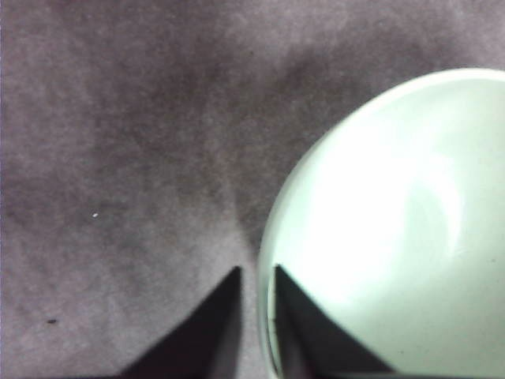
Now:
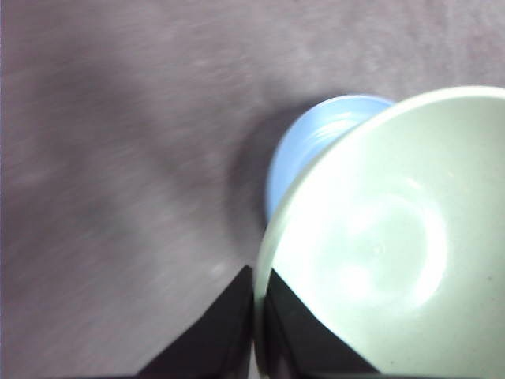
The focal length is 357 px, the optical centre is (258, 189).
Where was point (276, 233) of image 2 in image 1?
moved
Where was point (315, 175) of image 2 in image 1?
moved
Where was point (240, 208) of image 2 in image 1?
out of view
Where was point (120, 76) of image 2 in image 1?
out of view
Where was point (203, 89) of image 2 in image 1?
out of view
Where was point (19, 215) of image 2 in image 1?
out of view
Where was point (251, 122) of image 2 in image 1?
out of view
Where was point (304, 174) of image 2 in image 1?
moved
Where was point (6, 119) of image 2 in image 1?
out of view
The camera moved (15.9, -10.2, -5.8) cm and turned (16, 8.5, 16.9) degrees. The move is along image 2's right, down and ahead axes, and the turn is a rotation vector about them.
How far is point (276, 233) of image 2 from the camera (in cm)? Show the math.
Same point in image 1: it moved, so can't triangulate
Depth ~ 9.7 cm
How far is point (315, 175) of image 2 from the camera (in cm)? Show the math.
Same point in image 1: it moved, so can't triangulate
Depth ~ 9.8 cm
